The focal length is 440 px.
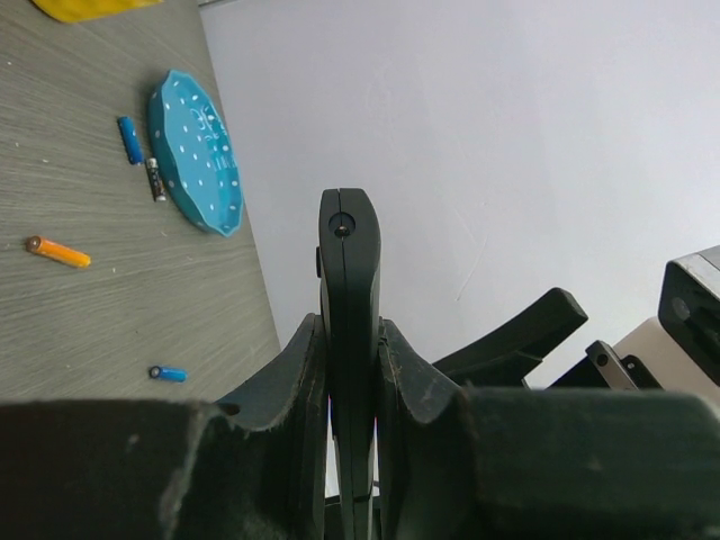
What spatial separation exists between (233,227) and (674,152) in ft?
2.314

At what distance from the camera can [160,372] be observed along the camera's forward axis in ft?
1.199

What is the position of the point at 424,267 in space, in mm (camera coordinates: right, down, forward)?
(107, -9, 748)

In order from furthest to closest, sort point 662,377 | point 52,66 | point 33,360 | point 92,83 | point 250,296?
point 250,296 → point 92,83 → point 52,66 → point 33,360 → point 662,377

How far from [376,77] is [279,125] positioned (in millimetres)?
180

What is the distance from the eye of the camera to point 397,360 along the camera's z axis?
0.327 feet

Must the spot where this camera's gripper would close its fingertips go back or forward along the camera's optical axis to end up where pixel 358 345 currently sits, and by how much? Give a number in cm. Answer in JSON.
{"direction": "back", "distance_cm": 4.9}

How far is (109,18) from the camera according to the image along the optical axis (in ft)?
1.377

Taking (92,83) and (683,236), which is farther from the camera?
(683,236)

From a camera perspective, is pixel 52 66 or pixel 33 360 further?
pixel 52 66

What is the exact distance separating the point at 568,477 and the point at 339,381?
0.080m

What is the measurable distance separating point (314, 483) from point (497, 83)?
0.769 meters

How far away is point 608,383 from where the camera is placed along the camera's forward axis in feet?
0.662

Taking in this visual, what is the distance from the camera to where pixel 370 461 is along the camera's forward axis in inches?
5.25

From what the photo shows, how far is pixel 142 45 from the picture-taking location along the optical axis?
0.476m

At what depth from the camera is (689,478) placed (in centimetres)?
3.1

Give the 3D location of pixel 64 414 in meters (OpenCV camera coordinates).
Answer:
(-0.022, 0.011, 0.033)

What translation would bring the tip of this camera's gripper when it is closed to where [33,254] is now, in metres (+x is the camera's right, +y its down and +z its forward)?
(-0.200, -0.029, 0.122)

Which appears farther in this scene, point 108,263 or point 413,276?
point 413,276

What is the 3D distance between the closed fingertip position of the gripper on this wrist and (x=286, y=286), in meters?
0.616

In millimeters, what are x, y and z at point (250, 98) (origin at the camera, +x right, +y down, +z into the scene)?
(-185, -291, 736)

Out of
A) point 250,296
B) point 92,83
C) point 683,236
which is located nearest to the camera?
point 92,83

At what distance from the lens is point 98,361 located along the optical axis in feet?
1.005

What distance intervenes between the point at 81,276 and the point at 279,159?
1.566 ft

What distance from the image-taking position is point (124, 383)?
0.328 metres

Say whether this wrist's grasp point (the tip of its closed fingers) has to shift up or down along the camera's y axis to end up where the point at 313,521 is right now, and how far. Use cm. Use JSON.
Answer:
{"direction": "down", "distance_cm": 2.6}

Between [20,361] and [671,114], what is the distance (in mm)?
891
